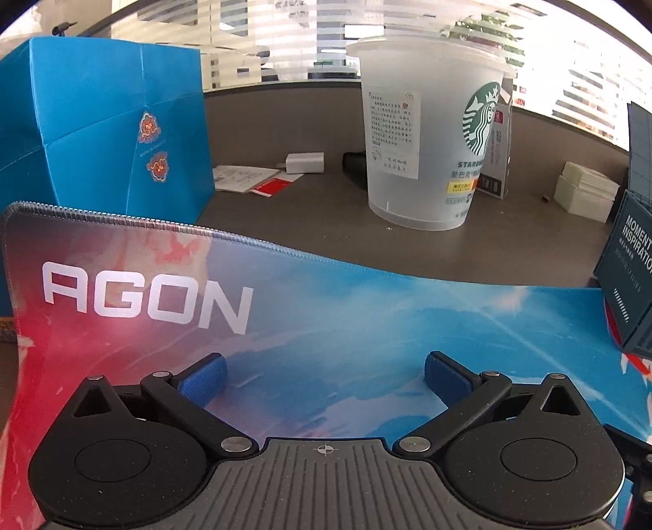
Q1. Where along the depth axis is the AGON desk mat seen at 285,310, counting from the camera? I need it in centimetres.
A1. About 18.2 centimetres.

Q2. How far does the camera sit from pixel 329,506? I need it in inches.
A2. About 1.6 inches.

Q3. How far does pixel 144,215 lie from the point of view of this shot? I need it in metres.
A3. About 0.198 metres.

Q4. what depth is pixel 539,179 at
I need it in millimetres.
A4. About 381 millimetres.

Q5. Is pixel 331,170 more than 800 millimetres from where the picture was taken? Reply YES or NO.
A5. NO.

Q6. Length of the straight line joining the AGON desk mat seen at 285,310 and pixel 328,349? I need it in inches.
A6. About 1.4 inches.

